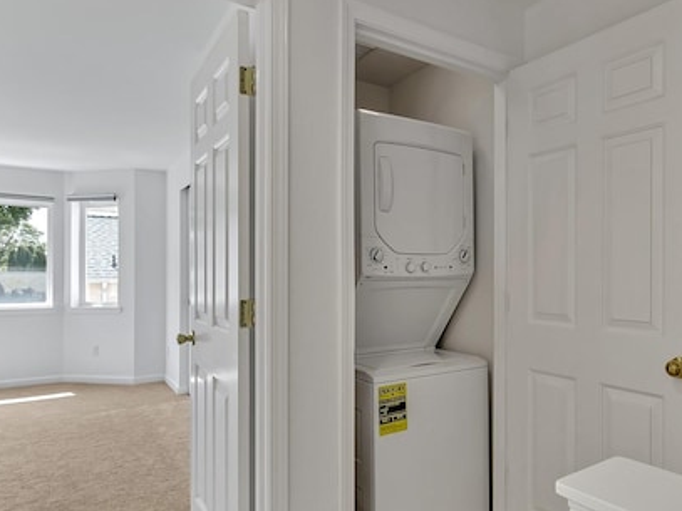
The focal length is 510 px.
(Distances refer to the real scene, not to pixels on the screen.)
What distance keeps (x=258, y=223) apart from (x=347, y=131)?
44 cm

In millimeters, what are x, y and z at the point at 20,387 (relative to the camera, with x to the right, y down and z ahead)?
(-3440, 1467, 5920)

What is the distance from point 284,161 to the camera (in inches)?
63.6

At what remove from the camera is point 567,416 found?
1.78 metres

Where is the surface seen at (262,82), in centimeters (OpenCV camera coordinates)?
(-23, -52, 163)

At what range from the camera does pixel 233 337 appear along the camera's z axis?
1.69 metres

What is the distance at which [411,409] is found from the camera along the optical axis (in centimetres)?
200

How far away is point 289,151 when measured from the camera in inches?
64.2

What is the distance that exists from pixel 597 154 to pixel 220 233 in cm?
137

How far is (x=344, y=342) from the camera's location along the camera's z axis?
170 cm

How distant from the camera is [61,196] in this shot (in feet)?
20.4

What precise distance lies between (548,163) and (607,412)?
3.14 feet

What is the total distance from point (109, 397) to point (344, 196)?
14.8ft

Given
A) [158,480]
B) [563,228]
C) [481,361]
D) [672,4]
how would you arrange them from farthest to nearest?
[158,480], [481,361], [563,228], [672,4]

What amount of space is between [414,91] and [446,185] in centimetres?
92

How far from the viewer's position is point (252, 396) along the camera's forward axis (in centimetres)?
170

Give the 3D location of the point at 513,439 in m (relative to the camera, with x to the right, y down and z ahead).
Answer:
(0.73, 0.78, 2.02)

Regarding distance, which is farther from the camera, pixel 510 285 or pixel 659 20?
pixel 510 285

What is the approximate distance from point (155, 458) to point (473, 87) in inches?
120

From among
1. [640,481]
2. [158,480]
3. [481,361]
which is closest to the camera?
[640,481]

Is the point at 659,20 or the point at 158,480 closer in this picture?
the point at 659,20

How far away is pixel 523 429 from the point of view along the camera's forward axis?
6.47 ft
